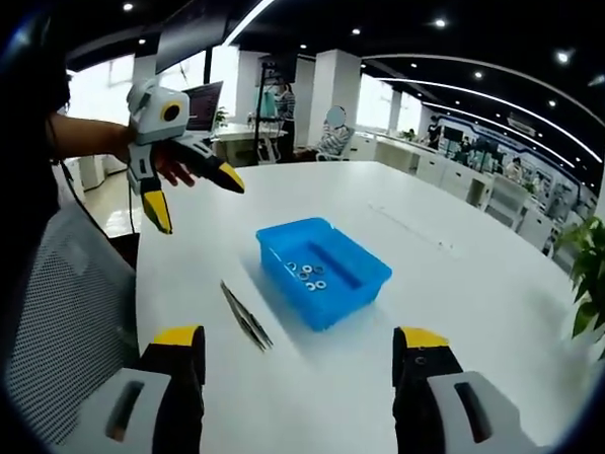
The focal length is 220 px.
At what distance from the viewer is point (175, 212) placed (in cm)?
45.0

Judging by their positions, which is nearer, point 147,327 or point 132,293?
point 147,327

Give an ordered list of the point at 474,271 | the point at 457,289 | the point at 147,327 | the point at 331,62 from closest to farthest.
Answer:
the point at 147,327
the point at 457,289
the point at 474,271
the point at 331,62

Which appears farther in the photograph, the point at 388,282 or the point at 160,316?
the point at 388,282

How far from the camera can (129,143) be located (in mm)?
190

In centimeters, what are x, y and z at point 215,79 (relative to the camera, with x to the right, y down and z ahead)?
(-165.7, -284.1, 314.2)

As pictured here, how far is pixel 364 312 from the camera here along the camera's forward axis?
26.2 cm

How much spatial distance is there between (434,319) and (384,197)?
0.486m

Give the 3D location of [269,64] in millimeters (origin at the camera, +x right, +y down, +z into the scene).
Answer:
(-311, -1533, 1572)

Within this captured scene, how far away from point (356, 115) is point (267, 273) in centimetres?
477.9

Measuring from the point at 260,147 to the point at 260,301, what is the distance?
2383 millimetres

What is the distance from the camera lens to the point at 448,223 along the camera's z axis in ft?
1.824

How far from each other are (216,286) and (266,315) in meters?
0.087

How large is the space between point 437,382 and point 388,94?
6308mm

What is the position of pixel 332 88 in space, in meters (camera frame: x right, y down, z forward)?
(0.602, -2.753, 3.590)

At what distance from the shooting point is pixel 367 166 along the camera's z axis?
1.055 meters

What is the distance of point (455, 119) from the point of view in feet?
14.697

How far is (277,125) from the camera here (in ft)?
7.102

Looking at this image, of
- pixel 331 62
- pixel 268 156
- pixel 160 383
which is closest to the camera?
pixel 160 383

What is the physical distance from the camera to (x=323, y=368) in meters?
0.189

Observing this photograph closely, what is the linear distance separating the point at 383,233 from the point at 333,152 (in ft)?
6.449

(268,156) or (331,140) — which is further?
(268,156)

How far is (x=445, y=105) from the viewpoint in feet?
15.063
